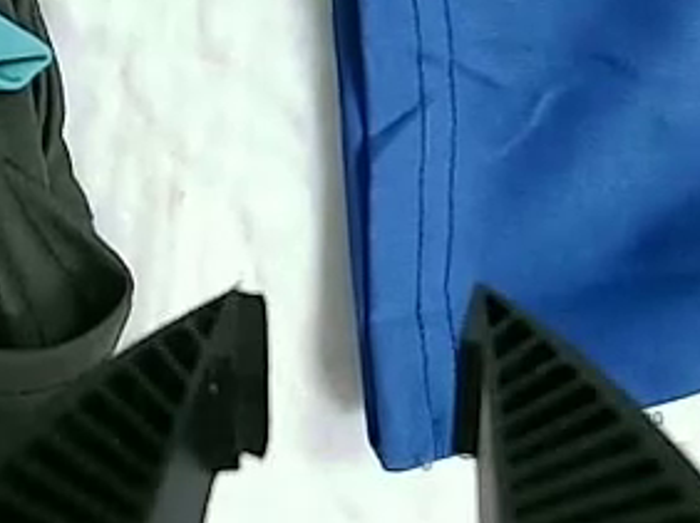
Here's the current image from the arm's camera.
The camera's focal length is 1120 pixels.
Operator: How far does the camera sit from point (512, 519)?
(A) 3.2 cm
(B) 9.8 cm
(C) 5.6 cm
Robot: B
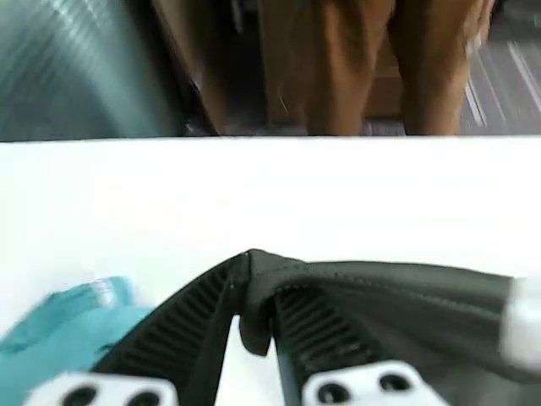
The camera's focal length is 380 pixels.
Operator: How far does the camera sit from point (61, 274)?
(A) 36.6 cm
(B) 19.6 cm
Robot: A
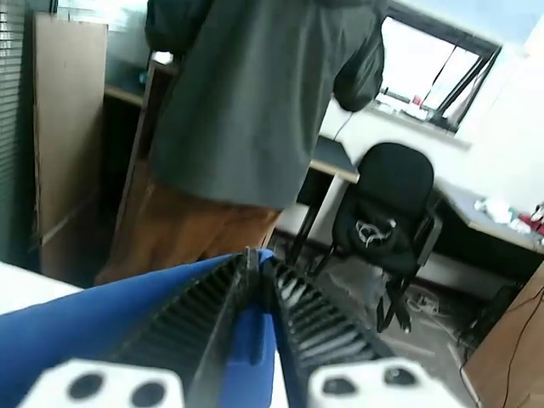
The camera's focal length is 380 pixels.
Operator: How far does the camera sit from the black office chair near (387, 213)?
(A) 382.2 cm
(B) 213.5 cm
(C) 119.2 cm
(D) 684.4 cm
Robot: B
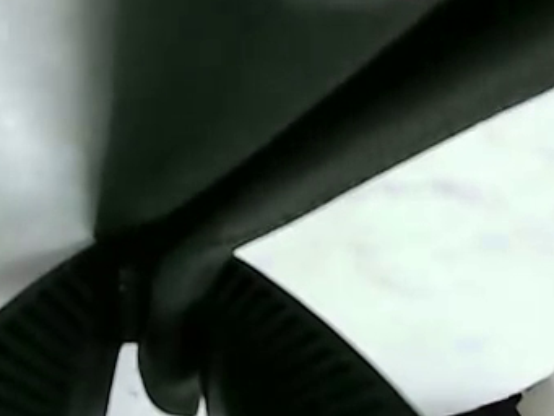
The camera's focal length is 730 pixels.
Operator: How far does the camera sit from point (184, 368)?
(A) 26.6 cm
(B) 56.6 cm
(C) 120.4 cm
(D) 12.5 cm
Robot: D
